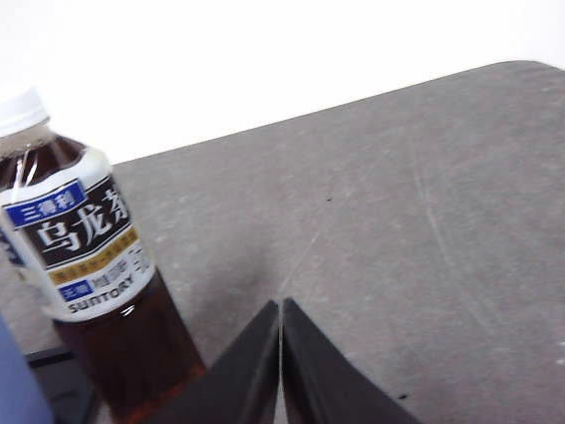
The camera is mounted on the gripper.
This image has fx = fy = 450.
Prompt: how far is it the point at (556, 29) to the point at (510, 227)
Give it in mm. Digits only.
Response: 503

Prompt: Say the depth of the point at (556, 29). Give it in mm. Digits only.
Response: 696

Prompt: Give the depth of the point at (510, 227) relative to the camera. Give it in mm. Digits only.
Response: 367

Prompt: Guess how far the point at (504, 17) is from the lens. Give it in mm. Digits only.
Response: 681

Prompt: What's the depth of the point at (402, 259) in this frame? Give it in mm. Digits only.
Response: 363

